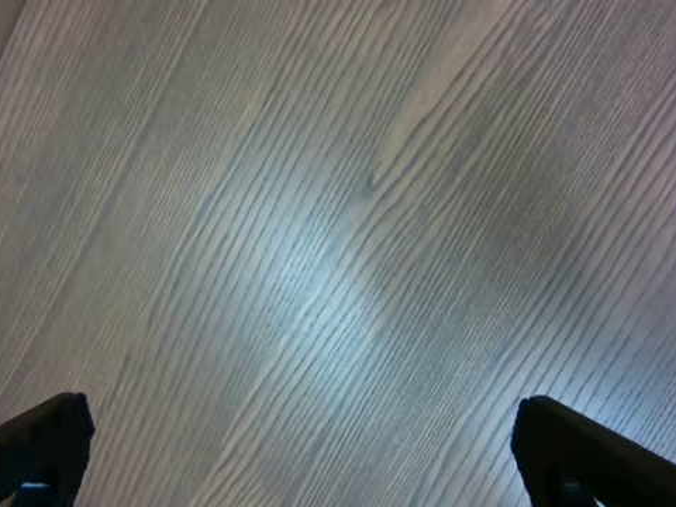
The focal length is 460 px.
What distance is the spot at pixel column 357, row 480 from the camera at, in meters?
about 0.401m

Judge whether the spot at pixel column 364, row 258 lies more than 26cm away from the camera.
yes

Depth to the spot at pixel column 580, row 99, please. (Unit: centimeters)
about 37.6cm

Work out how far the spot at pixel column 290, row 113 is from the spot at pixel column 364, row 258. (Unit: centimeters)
about 14.1cm

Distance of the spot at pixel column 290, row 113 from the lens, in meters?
about 0.396m

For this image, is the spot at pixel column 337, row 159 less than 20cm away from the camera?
no

